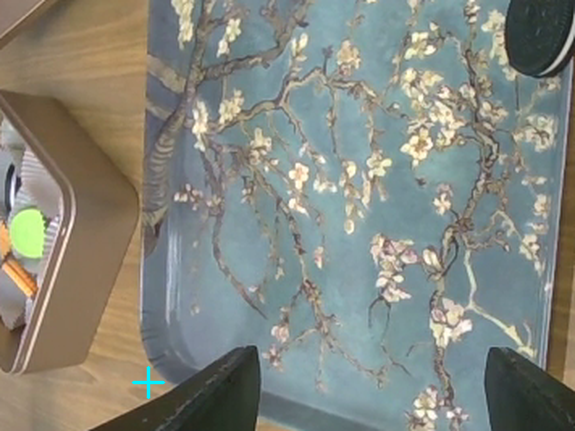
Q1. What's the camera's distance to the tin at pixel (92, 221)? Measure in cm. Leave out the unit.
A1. 48.5

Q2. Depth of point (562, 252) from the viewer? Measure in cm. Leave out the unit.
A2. 27.5

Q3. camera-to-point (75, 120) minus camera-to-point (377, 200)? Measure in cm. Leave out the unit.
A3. 23.3

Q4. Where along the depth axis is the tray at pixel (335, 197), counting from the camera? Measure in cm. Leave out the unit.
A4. 36.4

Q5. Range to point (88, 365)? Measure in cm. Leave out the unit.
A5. 56.5

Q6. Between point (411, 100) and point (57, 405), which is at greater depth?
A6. point (57, 405)

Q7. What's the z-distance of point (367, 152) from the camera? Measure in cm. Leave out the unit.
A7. 34.8

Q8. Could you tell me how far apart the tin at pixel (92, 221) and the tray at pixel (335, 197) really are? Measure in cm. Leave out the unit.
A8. 20.9

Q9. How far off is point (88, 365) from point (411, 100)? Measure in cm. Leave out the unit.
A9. 38.4

